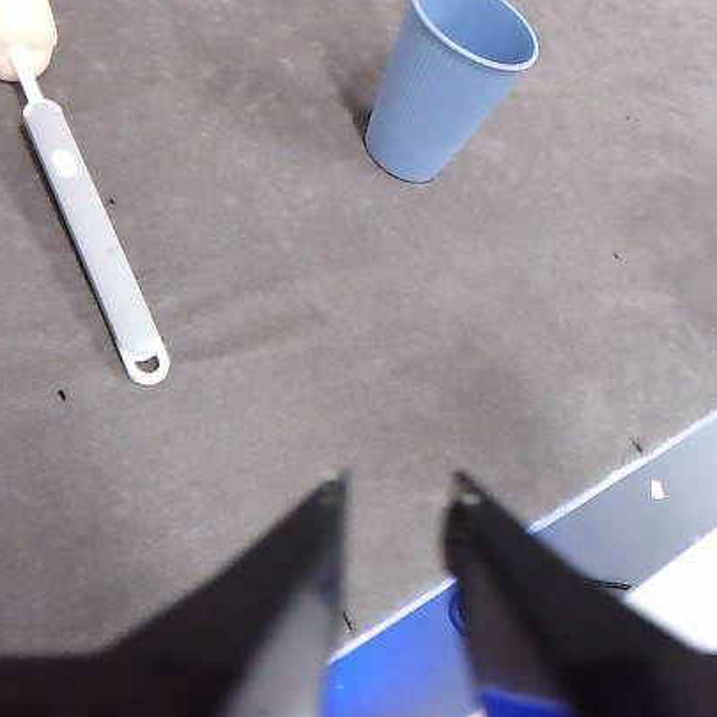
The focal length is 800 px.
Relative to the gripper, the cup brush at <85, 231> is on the left.
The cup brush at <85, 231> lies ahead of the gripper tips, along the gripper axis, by 10.7 in.
